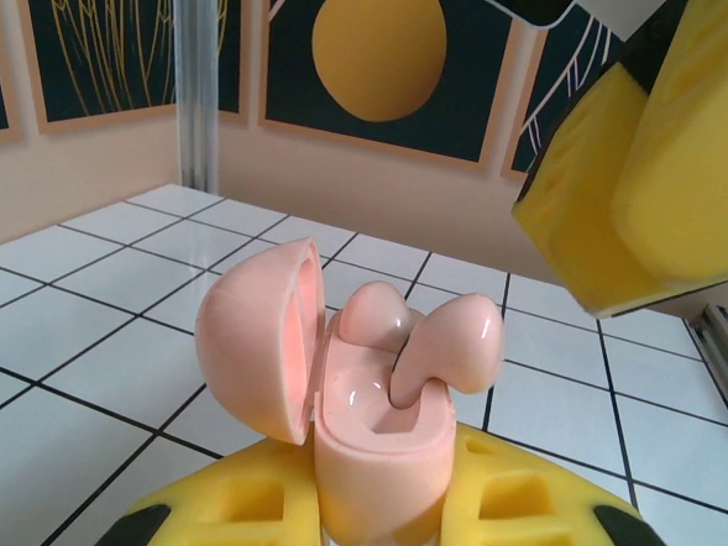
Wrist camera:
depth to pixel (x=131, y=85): 60.9 cm
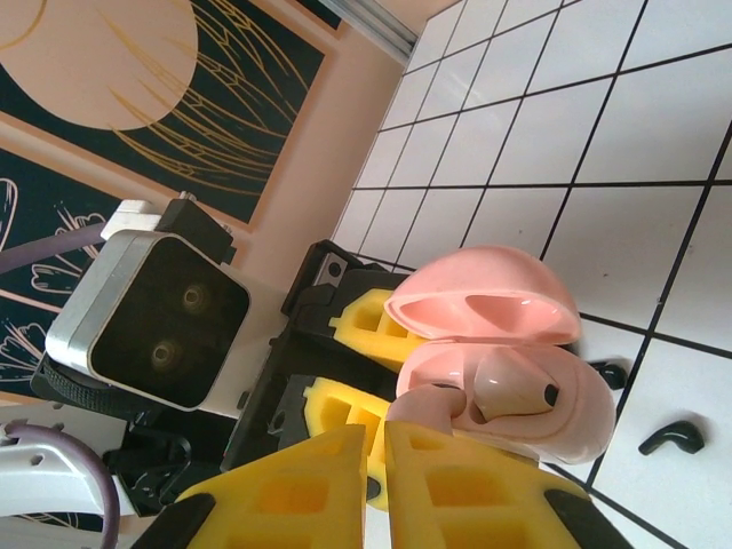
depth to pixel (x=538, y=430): 9.2 cm
